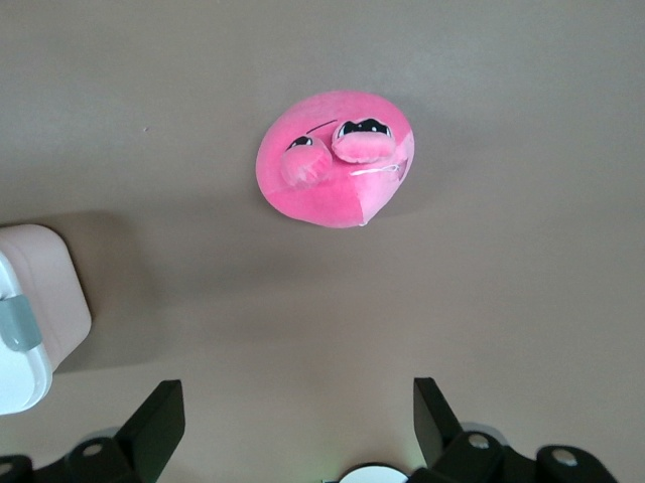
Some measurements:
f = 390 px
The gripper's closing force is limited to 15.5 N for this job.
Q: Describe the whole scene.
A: A pink plush toy with a face lies on a plain greyish surface. A pale container with a grey-blue latch is partly visible at the left edge. Black gripper parts and a white rounded shape show along the bottom.
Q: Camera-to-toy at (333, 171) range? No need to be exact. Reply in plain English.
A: The distance from the camera to the toy at (333, 171) is 376 mm.
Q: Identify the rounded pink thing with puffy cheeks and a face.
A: A plush toy
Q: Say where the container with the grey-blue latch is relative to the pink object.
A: Below and to its left
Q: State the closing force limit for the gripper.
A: 15.5 N
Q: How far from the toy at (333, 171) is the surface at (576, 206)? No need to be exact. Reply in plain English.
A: The actual distance between the surface at (576, 206) and the toy at (333, 171) is close to 371 mm.
